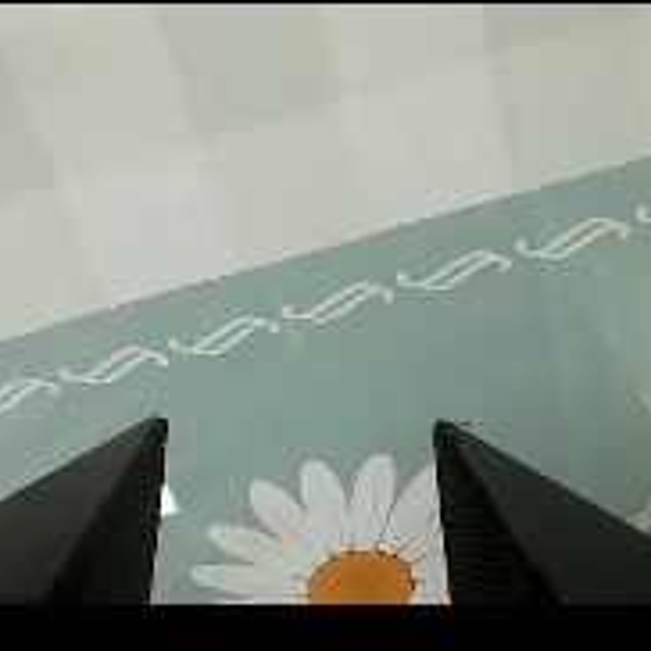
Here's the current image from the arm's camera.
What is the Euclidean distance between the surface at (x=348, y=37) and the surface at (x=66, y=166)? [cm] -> approx. 8.2 cm
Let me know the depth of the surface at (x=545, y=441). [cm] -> approx. 28.3 cm
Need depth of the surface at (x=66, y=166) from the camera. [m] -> approx. 0.227 m
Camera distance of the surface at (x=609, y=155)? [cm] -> approx. 23.8 cm
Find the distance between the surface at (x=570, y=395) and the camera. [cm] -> approx. 27.5 cm
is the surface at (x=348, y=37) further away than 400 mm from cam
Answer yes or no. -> no
